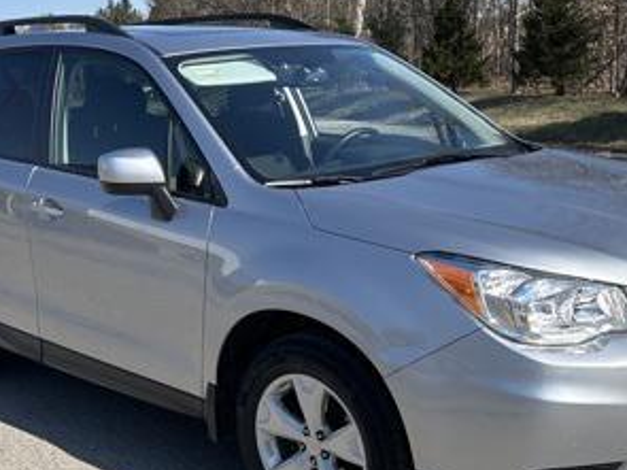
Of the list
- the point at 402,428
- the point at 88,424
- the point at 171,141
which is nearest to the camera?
the point at 402,428

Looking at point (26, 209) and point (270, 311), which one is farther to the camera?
point (26, 209)

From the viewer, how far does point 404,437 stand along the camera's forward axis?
11.0 feet

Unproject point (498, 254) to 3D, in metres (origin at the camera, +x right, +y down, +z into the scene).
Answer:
(0.56, 0.06, 3.25)

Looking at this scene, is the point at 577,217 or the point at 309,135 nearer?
the point at 577,217

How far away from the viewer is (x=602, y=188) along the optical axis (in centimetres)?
399

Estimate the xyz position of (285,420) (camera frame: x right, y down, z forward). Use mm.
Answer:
(-100, 660, 3694)

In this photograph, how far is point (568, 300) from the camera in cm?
319

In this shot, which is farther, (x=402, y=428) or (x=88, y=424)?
(x=88, y=424)

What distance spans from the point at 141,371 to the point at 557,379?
183 centimetres

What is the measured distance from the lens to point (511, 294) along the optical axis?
3.18m

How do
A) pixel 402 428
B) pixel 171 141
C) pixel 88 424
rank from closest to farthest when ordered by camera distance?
1. pixel 402 428
2. pixel 171 141
3. pixel 88 424

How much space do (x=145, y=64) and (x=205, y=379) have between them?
1.37 meters

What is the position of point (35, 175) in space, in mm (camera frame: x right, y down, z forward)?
(-1287, -275, 4748)

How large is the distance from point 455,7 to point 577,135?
10953mm

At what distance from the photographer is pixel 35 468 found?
4.48 meters

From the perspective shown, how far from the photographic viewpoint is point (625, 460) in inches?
125

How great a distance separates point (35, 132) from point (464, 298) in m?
2.54

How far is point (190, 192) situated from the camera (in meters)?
3.99

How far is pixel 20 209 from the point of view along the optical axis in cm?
478

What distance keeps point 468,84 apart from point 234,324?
29319 mm

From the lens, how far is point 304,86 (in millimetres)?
4492

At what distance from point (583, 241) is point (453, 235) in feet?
1.32
